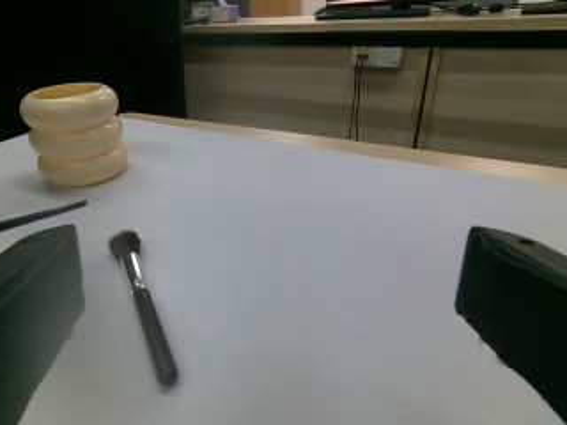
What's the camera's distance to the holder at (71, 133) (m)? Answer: 0.399 m
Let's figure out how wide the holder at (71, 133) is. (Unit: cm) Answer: 9.7 cm
